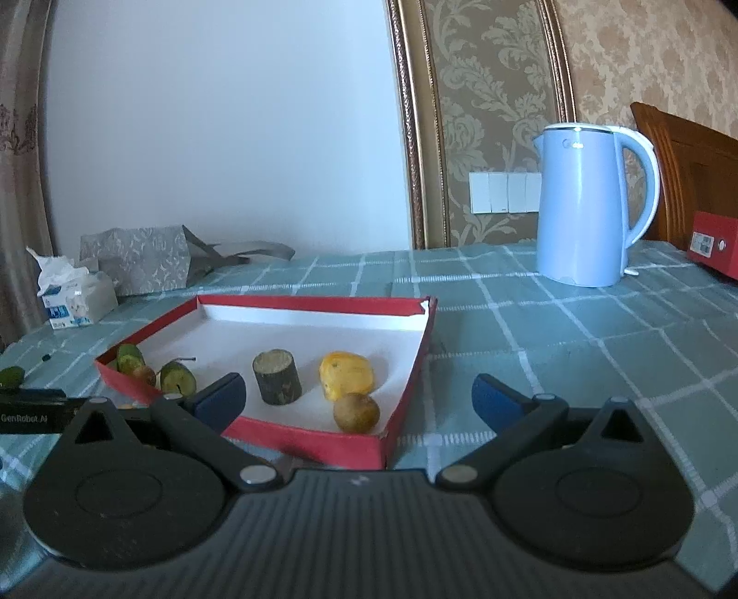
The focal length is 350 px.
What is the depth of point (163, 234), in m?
0.55
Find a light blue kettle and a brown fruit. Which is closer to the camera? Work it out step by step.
Light blue kettle: pixel (586, 203), depth ≈ 39.2 cm
Brown fruit: pixel (356, 413), depth ≈ 21.5 cm
Comparison: 21.5 < 39.2
Closer to the camera: brown fruit
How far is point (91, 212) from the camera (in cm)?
86.2
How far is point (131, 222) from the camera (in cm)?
86.4
